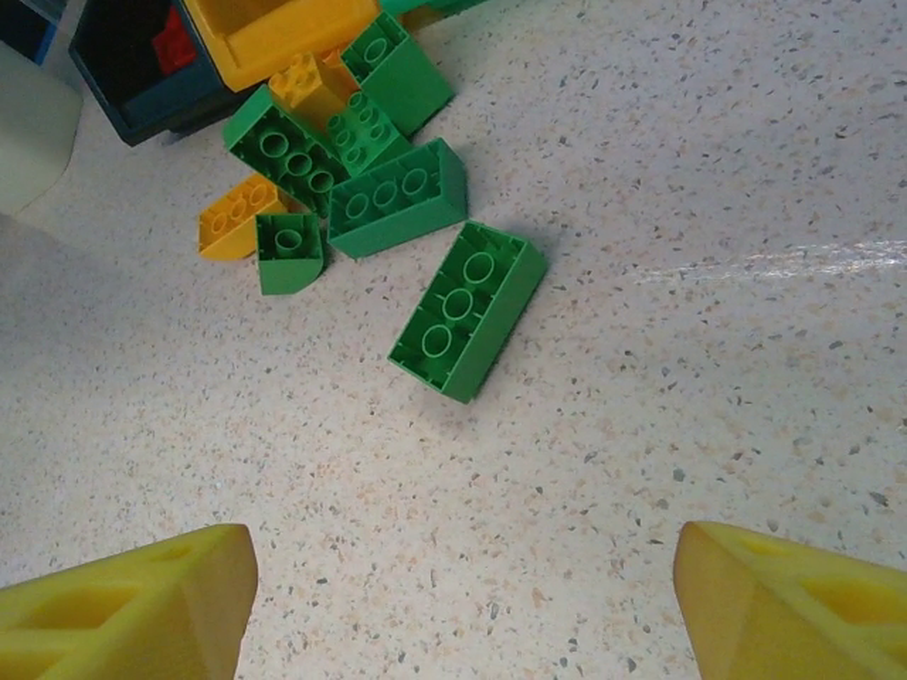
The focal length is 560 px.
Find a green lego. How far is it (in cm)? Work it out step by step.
Location: (489, 275)
Edges: (429, 286), (510, 331)
Size in the image = √((510 - 429)² + (331 - 286)²) = 93 px
Physical size ≈ 3.6 cm
Depth = focal length · physical size / size in the image = 560 · 3.6 / 93 = 21.7 cm
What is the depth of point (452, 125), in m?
0.273
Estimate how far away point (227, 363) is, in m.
0.307
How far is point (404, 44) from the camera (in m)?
0.245
